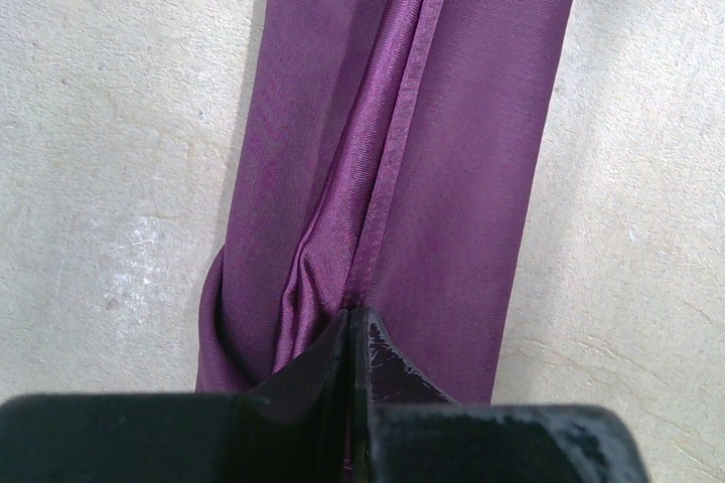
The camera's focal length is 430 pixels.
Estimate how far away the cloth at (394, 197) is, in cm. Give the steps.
Real size ~ 10.1 cm
Edge pixels: (239, 166), (523, 223)
Size in the image = sqrt((523 - 239)**2 + (223 - 166)**2) = 290 px
Distance = focal length * real size / size in the image = 430 * 10.1 / 290 = 15.0 cm
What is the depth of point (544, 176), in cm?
15.9
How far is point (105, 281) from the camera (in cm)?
14.2
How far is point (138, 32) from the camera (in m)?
0.132
